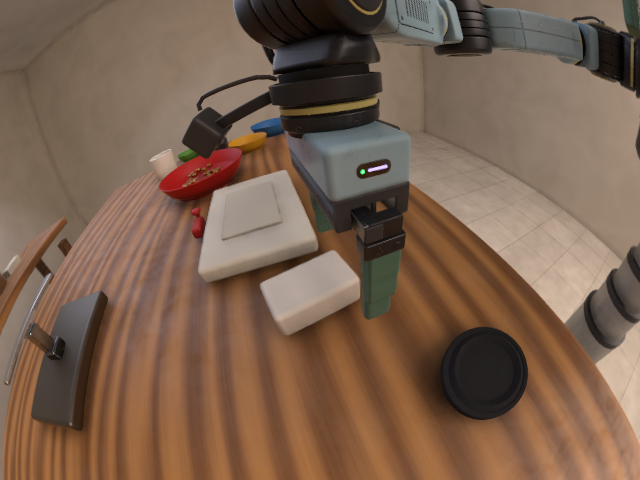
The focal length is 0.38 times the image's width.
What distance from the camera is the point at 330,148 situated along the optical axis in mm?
101

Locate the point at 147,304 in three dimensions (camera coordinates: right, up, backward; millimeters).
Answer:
(-275, -103, -308)

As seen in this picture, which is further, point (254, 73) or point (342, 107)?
point (254, 73)

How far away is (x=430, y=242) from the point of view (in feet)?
1.077

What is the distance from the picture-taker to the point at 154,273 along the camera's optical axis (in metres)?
0.363

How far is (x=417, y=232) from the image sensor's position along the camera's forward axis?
0.349 metres

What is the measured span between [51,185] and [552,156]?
17.825ft

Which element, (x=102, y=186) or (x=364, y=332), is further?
(x=102, y=186)

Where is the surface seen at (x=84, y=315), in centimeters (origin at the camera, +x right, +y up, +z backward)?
(-40.7, -13.1, -26.1)

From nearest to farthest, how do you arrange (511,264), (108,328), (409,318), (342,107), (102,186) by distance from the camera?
(342,107)
(409,318)
(108,328)
(511,264)
(102,186)

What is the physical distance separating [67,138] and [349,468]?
367.1cm

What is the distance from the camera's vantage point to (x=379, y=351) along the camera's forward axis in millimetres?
222

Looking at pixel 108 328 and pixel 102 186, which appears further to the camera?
pixel 102 186

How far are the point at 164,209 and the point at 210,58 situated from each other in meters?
2.319

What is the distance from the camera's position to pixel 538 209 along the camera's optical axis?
1474 millimetres

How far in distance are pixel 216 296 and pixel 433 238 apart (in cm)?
32.4

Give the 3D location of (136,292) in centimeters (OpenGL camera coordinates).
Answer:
(-32.1, -9.2, -33.1)

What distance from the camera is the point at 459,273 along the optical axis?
0.277 metres

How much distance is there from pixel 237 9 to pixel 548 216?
2.370 metres

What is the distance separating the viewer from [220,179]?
54.9cm

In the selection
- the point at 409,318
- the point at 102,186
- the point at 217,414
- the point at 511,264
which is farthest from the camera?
the point at 102,186

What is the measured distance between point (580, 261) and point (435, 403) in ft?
6.337

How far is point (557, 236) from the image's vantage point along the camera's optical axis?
121.0 cm
